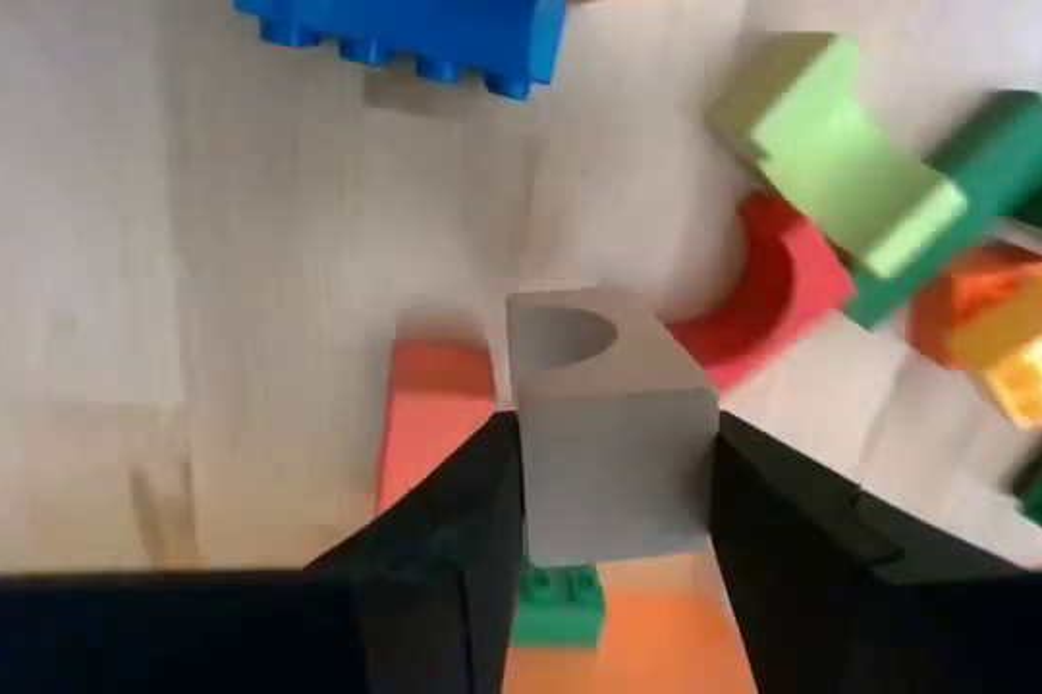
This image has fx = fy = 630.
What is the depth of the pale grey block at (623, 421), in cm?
9.2
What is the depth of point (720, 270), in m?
0.195
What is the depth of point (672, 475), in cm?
9.4
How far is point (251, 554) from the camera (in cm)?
21.9
